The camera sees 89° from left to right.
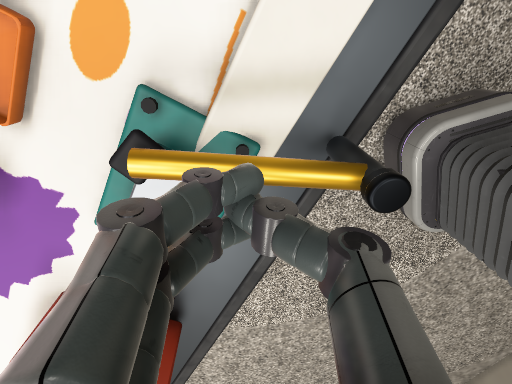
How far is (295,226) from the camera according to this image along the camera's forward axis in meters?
0.093

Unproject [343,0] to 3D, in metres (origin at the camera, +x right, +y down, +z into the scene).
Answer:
(0.081, -0.178, 0.241)

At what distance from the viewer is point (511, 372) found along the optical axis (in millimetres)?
1946

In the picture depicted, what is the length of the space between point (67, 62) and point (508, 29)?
1403mm

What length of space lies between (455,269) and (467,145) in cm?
104.3

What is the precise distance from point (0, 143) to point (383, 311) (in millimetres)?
413

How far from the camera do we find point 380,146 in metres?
1.142

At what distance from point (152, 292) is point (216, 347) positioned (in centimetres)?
198.0

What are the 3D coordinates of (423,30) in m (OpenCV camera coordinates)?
(0.180, -0.174, 0.278)

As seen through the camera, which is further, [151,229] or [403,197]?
[403,197]

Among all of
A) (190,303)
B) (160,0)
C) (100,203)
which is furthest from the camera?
(190,303)

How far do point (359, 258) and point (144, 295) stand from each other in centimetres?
5.9

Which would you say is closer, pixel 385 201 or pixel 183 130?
pixel 385 201

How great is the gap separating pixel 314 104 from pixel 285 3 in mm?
111

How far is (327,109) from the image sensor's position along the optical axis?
1.036 feet

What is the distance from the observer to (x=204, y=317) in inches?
18.80

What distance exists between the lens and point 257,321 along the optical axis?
5.383 feet

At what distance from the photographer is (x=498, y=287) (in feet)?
5.332

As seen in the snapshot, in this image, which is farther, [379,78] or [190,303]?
[190,303]

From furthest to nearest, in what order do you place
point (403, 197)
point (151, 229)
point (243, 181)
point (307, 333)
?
point (307, 333)
point (403, 197)
point (243, 181)
point (151, 229)

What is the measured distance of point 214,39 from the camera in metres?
0.265

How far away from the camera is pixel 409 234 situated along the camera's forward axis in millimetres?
1384

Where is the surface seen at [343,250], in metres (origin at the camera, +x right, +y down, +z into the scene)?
(0.027, 0.018, 0.081)
